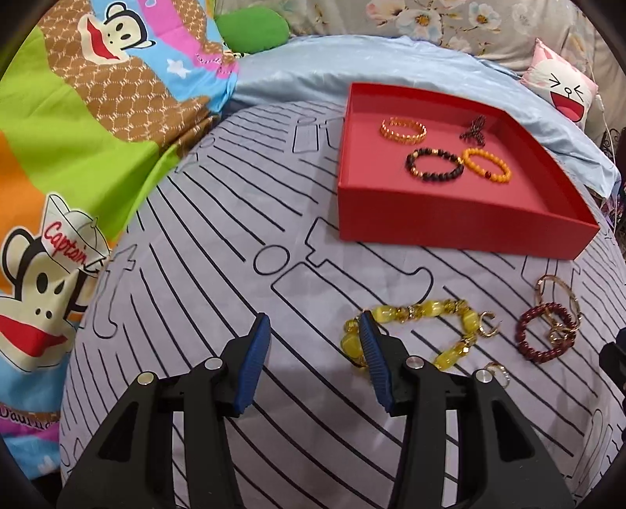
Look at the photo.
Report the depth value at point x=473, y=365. Around 11.0 centimeters.
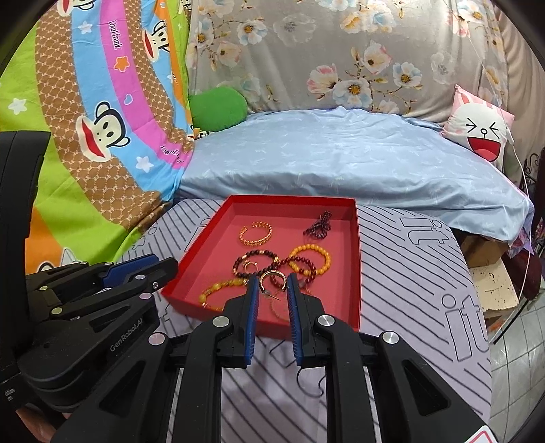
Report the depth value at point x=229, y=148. Around 71.3 centimeters.
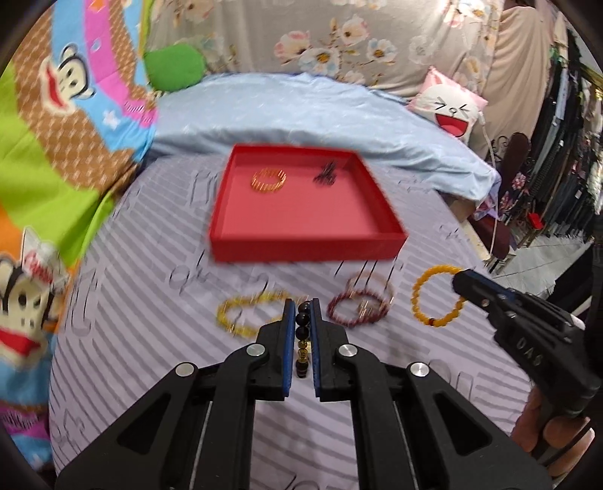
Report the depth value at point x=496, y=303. Around 10.5 centimeters.
